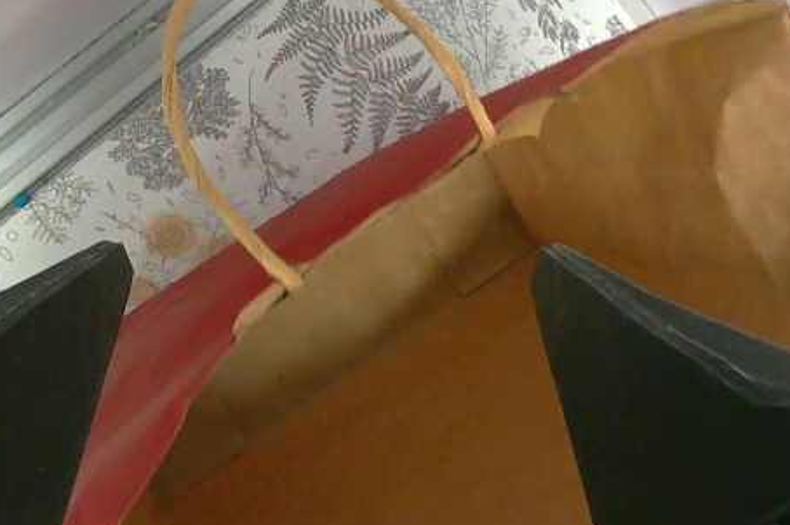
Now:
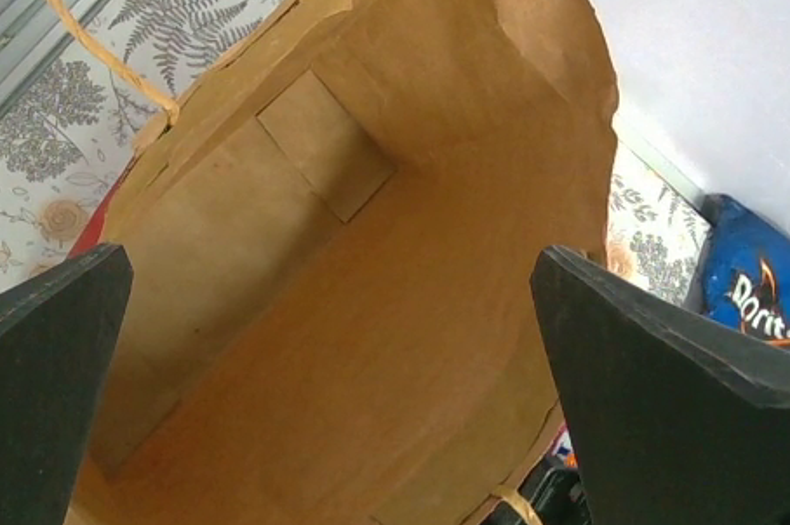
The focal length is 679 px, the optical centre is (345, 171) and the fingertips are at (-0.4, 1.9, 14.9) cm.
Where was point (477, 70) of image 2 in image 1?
[667, 201]
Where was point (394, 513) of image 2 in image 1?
out of view
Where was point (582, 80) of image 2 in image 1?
out of view
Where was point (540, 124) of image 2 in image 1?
[732, 295]
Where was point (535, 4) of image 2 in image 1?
[771, 165]
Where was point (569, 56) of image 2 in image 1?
out of view
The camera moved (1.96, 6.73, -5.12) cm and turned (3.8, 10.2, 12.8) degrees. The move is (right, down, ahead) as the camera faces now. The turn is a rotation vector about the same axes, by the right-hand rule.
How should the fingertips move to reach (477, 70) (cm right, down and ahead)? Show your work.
In image 1: (667, 201)
Lens distortion: small
Without the rotation = (667, 201) rotated by (-3.8, -10.2, -12.8) degrees = (534, 188)
Parallax in y = 188 - 70 = 118 px
Pixels from centre = 188 - 171 = 17 px
Depth = (focal length × move down - pixels from centre × move ahead) / parallax = (679 × 6.73 - 17 × (-5.12)) / 118 = (4569.67 - (-87.04)) / 118 = 4656.71 / 118 = 39.5 cm
Right of the camera = (x - centre x) × depth / focal length = (477 - 345) × 39.5 / 679 = 7.7 cm
Down from the camera = (y - centre y) × depth / focal length = (70 - 171) × 39.5 / 679 = -5.9 cm
Offset = (right, down, depth) - fingertips = (7.7, -5.9, 39.5) - (-0.4, 1.9, 14.9) = (8.1, -7.8, 24.6) cm
Is that point where the fingertips would close? no
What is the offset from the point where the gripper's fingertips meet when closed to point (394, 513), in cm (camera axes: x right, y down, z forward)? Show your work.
In image 1: out of view, so can't triangulate
Estimated depth ≈ 27.3 cm
Right of the camera ≈ 2.0 cm
Down from the camera ≈ 13.9 cm
Offset = (right, down, depth) - fingertips = (2.0, 13.9, 27.3) - (-0.4, 1.9, 14.9) = (2.4, 12.0, 12.4) cm
Is that point where the fingertips would close? no
